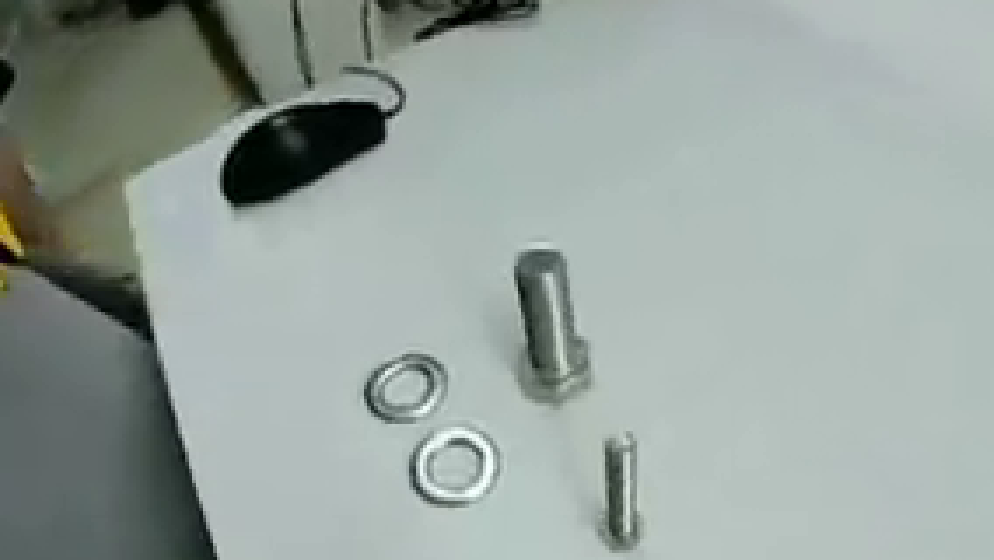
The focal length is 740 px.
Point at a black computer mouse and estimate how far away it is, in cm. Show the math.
Location: (302, 141)
Edge pixels: (222, 182), (375, 106)
Size in the image = sqrt((375 - 222)**2 + (182 - 106)**2) = 171 px
True size ~ 10.8 cm
Depth = focal length * true size / size in the image = 740 * 10.8 / 171 = 46.7 cm
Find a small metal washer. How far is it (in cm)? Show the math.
Location: (442, 491)
Edge pixels: (411, 465), (498, 465)
Size in the image = 498 - 411 = 87 px
True size ~ 3.5 cm
Depth = focal length * true size / size in the image = 740 * 3.5 / 87 = 29.8 cm
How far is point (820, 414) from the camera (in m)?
0.26
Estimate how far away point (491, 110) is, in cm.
45.5
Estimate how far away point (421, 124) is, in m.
0.46
